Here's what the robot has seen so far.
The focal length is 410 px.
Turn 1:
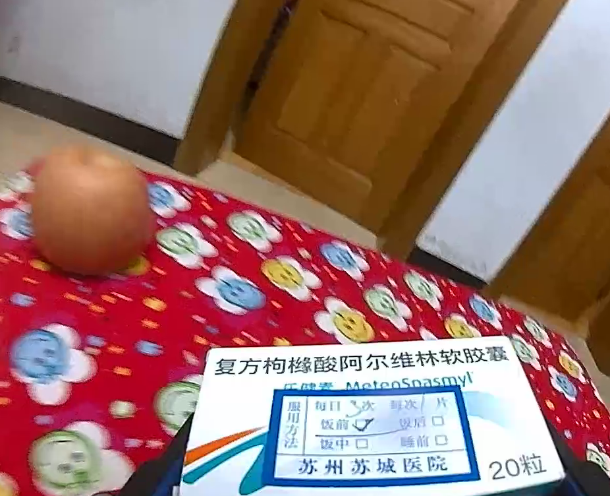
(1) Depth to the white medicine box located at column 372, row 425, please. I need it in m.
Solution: 0.09 m
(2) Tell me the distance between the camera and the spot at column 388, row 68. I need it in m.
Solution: 1.49 m
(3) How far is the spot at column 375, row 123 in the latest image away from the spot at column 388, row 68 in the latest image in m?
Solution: 0.24 m
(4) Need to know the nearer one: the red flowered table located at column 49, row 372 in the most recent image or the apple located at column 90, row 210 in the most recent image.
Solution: The red flowered table
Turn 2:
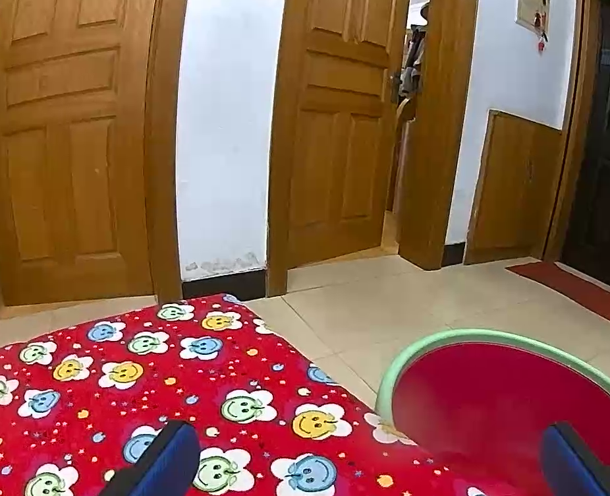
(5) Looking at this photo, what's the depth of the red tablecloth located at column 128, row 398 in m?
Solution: 0.26 m
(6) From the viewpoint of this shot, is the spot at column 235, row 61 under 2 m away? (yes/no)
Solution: Yes
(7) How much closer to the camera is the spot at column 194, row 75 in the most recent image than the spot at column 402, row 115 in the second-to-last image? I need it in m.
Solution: 0.24 m
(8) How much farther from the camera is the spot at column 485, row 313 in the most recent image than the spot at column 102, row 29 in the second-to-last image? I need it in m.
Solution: 0.29 m
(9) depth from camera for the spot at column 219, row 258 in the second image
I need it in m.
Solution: 1.56 m
